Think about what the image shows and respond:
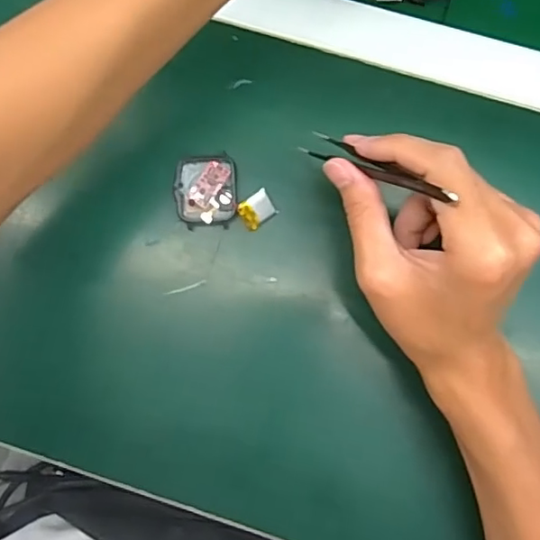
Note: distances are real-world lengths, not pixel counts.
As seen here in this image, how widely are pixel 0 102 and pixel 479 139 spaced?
28.3cm

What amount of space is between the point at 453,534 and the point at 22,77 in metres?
0.322

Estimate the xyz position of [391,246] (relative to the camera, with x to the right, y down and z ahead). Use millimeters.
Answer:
(61, -14, 287)

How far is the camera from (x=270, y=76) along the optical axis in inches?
14.77

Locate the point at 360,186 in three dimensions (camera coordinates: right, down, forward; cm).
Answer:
(4.6, -4.6, 29.1)

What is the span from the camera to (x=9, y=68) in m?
0.224

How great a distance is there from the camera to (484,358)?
0.300 meters

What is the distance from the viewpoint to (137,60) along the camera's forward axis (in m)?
0.252

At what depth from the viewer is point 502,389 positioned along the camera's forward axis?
30.6 cm

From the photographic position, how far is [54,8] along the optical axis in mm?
227

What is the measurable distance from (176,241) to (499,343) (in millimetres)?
198

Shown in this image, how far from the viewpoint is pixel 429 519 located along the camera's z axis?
0.338 metres

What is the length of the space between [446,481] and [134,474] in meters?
0.187

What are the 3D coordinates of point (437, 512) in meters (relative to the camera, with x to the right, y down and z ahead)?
(0.094, 0.132, 0.338)

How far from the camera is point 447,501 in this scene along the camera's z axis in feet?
1.111

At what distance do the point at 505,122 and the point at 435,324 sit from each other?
160 millimetres

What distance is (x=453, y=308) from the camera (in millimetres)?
275

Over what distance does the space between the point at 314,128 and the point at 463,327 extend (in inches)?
6.87
